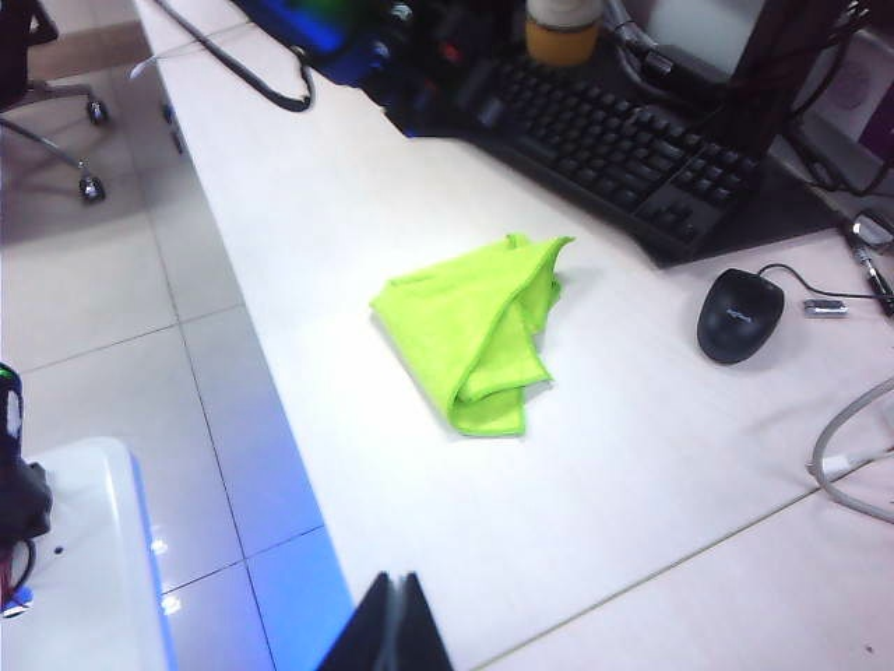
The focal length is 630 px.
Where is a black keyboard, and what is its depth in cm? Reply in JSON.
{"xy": [665, 182], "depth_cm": 62.8}
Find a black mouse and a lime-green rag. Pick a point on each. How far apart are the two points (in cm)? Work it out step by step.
Black mouse: pixel (743, 306), depth ≈ 54.9 cm
Lime-green rag: pixel (464, 318), depth ≈ 53.6 cm
Offset in the image plane ≈ 24.1 cm
Depth offset = 54.9 - 53.6 = 1.3 cm
Distance = √(offset in the image plane² + depth offset²) = √(24.1² + 1.3²) = 24.1 cm
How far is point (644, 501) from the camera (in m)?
0.47
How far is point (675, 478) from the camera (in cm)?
48.2
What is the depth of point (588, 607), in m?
0.42
